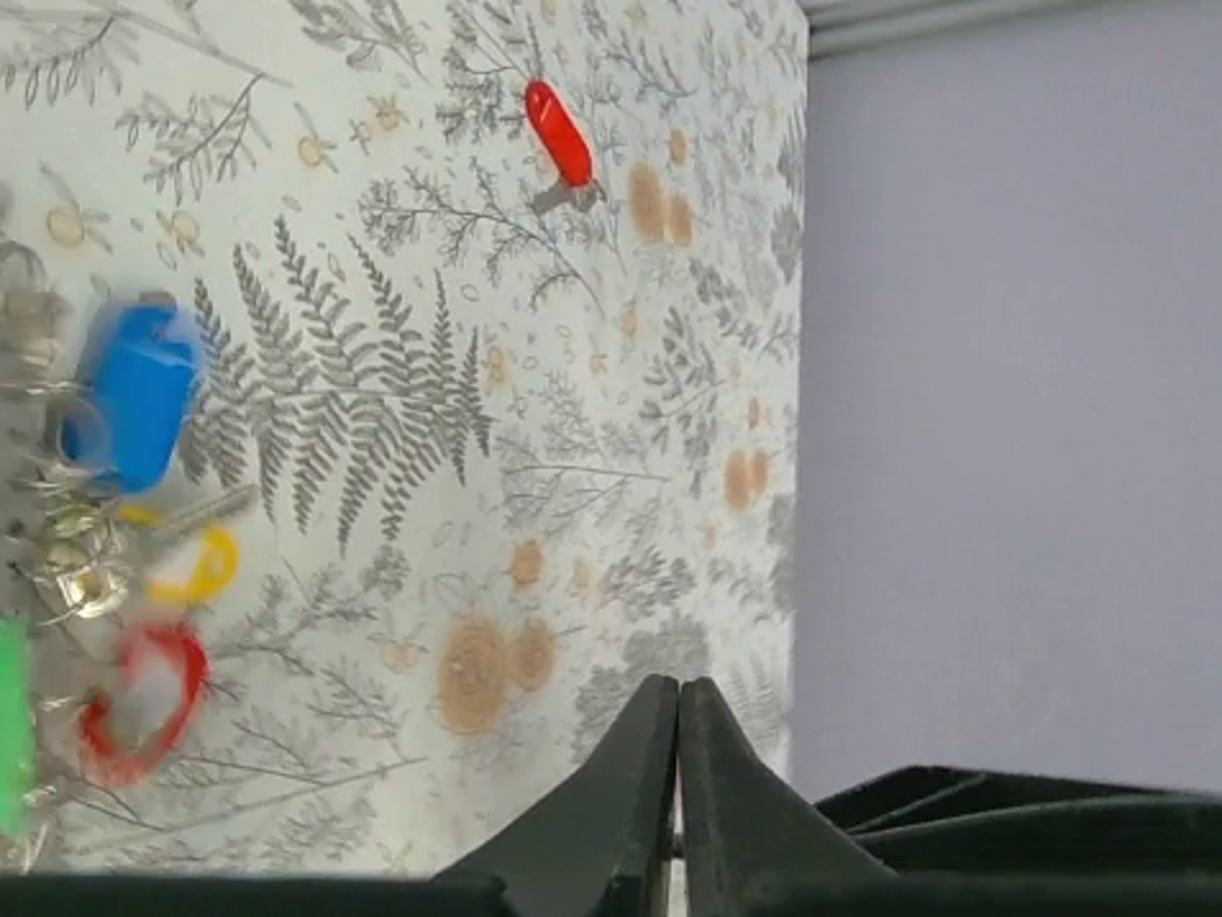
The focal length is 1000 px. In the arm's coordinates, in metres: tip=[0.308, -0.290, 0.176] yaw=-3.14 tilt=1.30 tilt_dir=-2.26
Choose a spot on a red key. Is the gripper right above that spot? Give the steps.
Red key: pixel (552, 124)
Spot straight below the gripper: (8, 644)
Offset right in the picture ≈ 0.233 m
Offset up in the picture ≈ 0.197 m
Picture right, in the arm's axes = (cos(yaw), sin(yaw)) = (cos(-3.14), sin(-3.14)) = (-1.000, -0.002)
Picture up, in the arm's axes = (-sin(yaw), cos(yaw)) = (0.002, -1.000)
Move = offset right * picture right + offset up * picture up = 0.233 * (-1.000, -0.002) + 0.197 * (0.002, -1.000) = (-0.233, -0.197) m
New position = tip + move = (0.308, -0.290) + (-0.233, -0.197) = (0.075, -0.487) m
Distance to move = sqrt((-0.233)^2 + (-0.197)^2) = 0.305 m
Lined up (within 0.02 m)? 0.305 >= 0.02, so no
